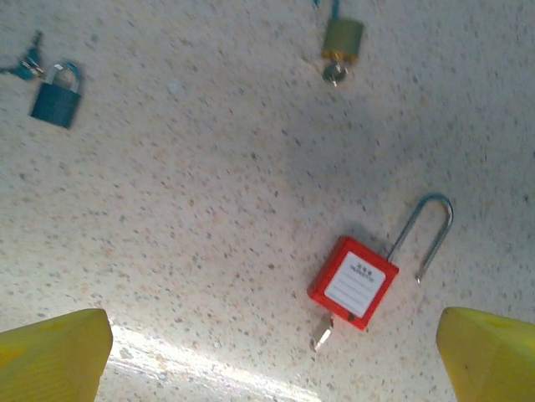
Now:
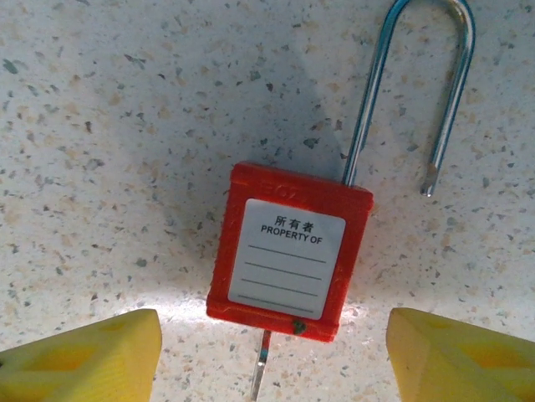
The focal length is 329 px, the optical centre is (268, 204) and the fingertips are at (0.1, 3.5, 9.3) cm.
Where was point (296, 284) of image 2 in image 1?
[356, 297]
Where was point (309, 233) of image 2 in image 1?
[369, 275]
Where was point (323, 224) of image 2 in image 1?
[376, 273]
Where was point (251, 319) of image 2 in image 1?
[330, 306]
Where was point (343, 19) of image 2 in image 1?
[402, 193]
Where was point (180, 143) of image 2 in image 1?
[315, 217]
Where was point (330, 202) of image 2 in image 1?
[381, 265]
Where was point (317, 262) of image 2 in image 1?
[369, 290]
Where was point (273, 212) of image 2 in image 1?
[357, 261]
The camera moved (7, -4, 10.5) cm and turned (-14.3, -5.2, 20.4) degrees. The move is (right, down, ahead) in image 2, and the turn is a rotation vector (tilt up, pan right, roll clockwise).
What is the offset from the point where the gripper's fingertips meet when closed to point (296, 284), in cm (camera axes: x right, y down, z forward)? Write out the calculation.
Same point in image 1: (356, 297)
Lens distortion: small
With the camera's turn undone = (356, 297) rotated by (14.3, 5.2, -20.4) degrees = (399, 174)
Shift in y = 174 - 284 = -110 px
Pixels from centre = 174 - 204 = -30 px
Depth = (focal length * move down - pixels from centre * move ahead) / shift = (329 * (-4) - (-30) * 10.5) / (-110) = (-1316 - (-315)) / (-110) = -1001 / (-110) = 9.1 cm
Right of the camera = (x - centre x) * depth / focal length = (296 - 268) * 9.1 / 329 = 0.8 cm
Down from the camera = (y - centre y) * depth / focal length = (284 - 204) * 9.1 / 329 = 2.2 cm
Offset = (right, down, depth) - fingertips = (0.8, 2.2, 9.1) - (0.1, 3.5, 9.3) = (0.7, -1.3, -0.2) cm
Between the fingers? maybe
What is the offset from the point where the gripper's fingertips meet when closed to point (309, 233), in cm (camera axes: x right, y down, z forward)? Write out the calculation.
Same point in image 1: (369, 275)
Lens distortion: small
With the camera's turn undone = (369, 275) rotated by (14.3, 5.2, -20.4) degrees = (406, 149)
Shift in x = 406 - 309 = 97 px
Pixels from centre = 406 - 268 = 138 px
Depth = (focal length * move right - pixels from centre * move ahead) / shift = (329 * 7 - 138 * 10.5) / 97 = (2303 - 1449) / 97 = 854 / 97 = 8.8 cm
Right of the camera = (x - centre x) * depth / focal length = (309 - 268) * 8.8 / 329 = 1.1 cm
Down from the camera = (y - centre y) * depth / focal length = (233 - 204) * 8.8 / 329 = 0.8 cm
Offset = (right, down, depth) - fingertips = (1.1, 0.8, 8.8) - (0.1, 3.5, 9.3) = (1.0, -2.7, -0.5) cm
Between the fingers? no
